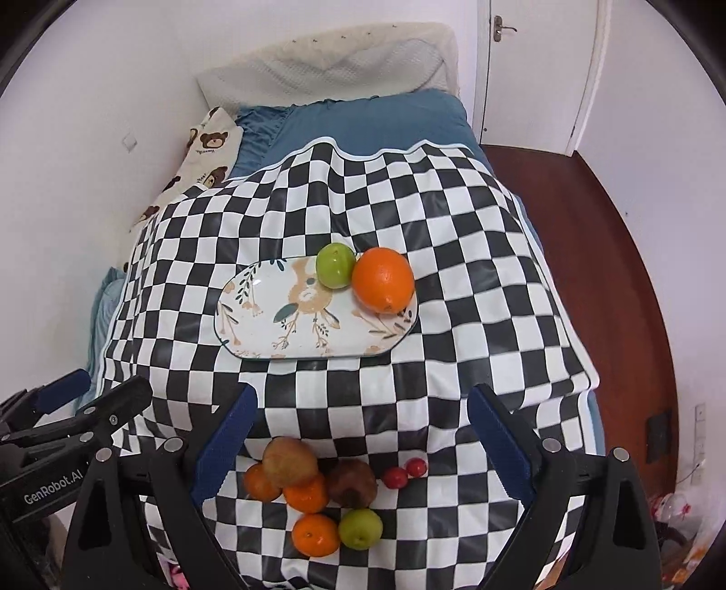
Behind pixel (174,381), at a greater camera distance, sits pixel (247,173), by seven hundred ninety millimetres.
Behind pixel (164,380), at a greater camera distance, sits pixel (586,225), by nine hundred forty millimetres.
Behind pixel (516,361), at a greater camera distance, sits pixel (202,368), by forty-eight millimetres.
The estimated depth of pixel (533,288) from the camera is three hundred eighteen millimetres.
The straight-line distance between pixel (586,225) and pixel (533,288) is one thousand five hundred sixty-seven millimetres.
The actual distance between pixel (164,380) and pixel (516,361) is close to four hundred fifty-two millimetres.
